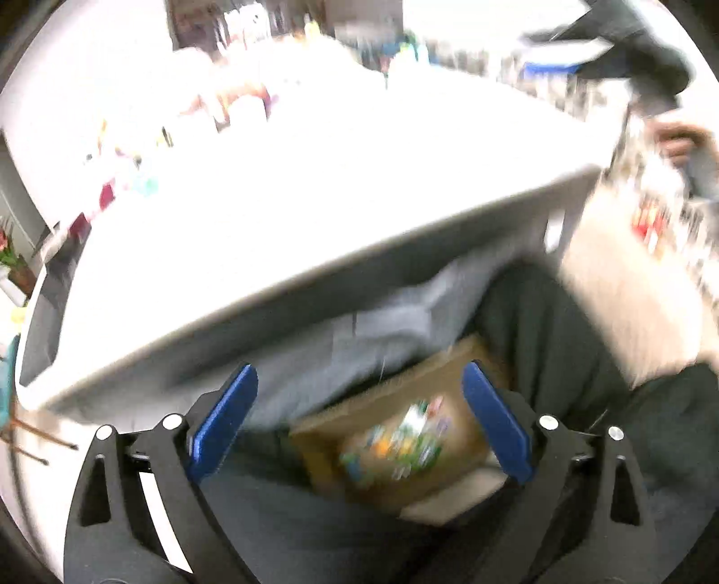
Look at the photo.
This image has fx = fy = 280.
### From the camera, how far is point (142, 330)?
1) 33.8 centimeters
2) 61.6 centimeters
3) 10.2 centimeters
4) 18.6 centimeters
3)

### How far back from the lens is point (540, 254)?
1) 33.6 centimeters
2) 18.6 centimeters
1)

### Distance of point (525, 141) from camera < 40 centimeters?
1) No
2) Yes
2)

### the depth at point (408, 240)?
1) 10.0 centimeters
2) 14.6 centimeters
2)

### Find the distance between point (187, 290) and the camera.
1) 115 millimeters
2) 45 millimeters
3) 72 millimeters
1)

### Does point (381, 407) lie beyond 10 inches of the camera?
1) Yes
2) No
1)

